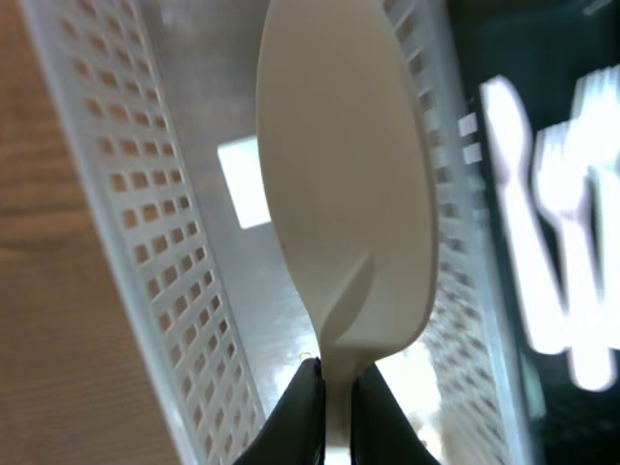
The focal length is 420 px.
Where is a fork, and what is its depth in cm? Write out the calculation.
Location: (561, 194)
Endpoints: (552, 127), (590, 389)
Size in the image = √((590 − 552)² + (389 − 127)²) = 265 px
True size ≈ 15.6 cm
Depth = focal length × true size ÷ size in the image = 420 × 15.6 ÷ 265 = 24.7 cm
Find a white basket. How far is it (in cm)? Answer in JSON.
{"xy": [165, 317], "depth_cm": 15.9}
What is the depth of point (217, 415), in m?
0.18
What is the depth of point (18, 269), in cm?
22.5
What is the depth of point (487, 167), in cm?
22.2
